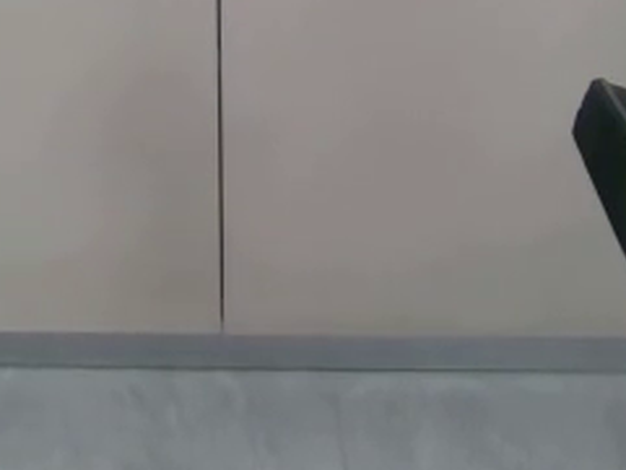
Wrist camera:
What's the straight distance from the point at (331,203) over to the point at (297,227)?
[A] 13.0 centimeters
[B] 2.4 centimeters
[C] 4.2 centimeters
[D] 7.4 centimeters

C

What's the spatial distance between the point at (216,450) and the point at (305,258)?
[A] 42.0 centimeters
[B] 26.3 centimeters

B

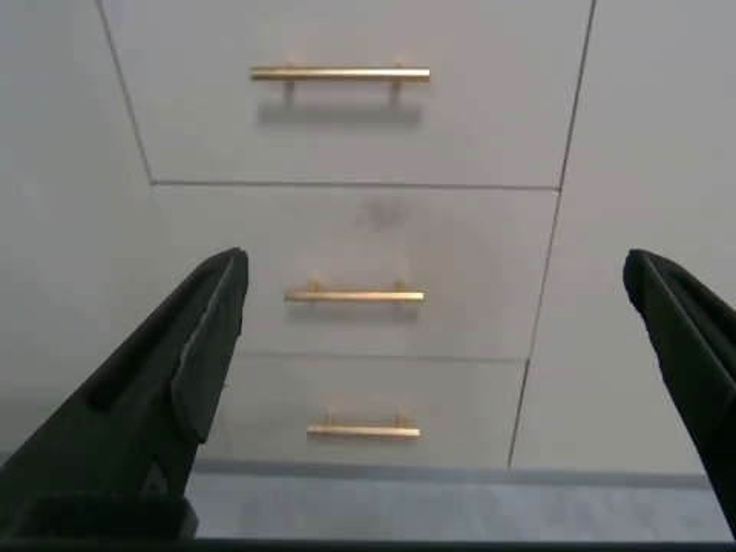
What's the straight distance from the point at (638,172) over to the point at (623,210)?
[A] 4.4 centimeters
[B] 6.7 centimeters

A

What's the spatial distance between the point at (69,141) and the point at (445,489)?
[A] 19.3 centimeters
[B] 72.0 centimeters
[C] 10.0 centimeters
[D] 37.3 centimeters

B

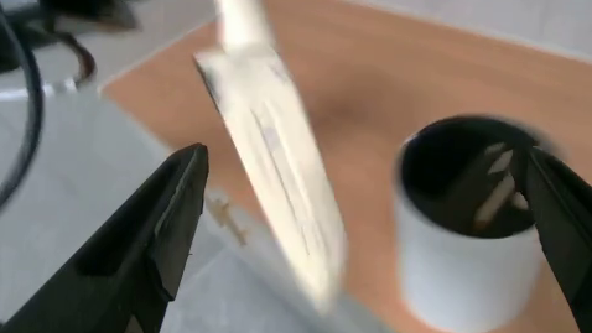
What's the straight distance from the point at (509,244) over to the point at (53,157)?
[A] 107.9 centimeters
[B] 185.4 centimeters
[C] 318.7 centimeters

A

What's the spatial distance between the point at (479,294) and the point at (289,328)?
[A] 78.0 centimeters
[B] 163.3 centimeters
[C] 112.9 centimeters
[D] 53.9 centimeters

C

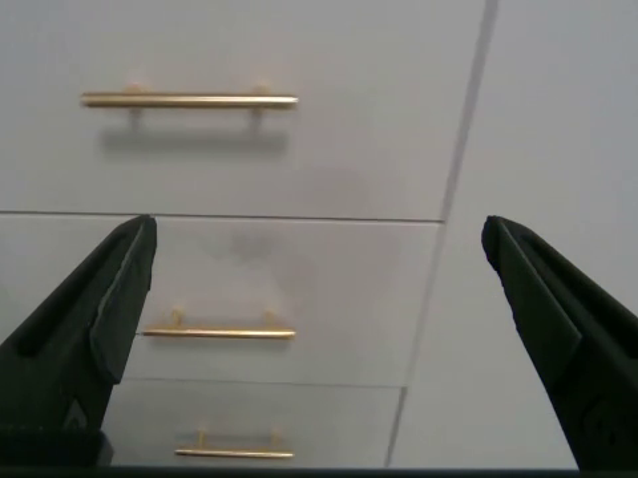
What's the straight distance from the point at (433,112) over to the point at (126,28)?
[A] 22.7 centimeters
[B] 46.6 centimeters

A

What's the spatial distance between the point at (144,441) and the point at (398,400)?
[A] 38.3 centimeters
[B] 58.2 centimeters
[C] 88.3 centimeters
[D] 134.1 centimeters

A

